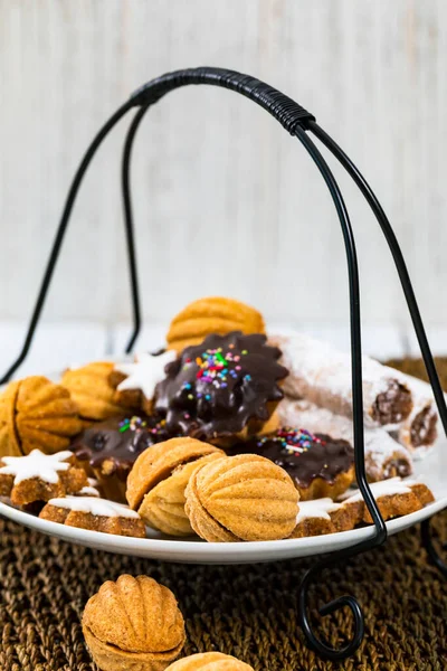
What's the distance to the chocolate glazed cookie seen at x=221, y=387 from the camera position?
0.573 m
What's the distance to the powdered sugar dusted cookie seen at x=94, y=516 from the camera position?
0.509 m
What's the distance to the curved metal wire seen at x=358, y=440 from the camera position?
0.495 m
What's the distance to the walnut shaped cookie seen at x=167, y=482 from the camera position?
0.505 m
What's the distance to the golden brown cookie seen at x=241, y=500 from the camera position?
0.479 m
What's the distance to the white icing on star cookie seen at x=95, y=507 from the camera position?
0.511 m
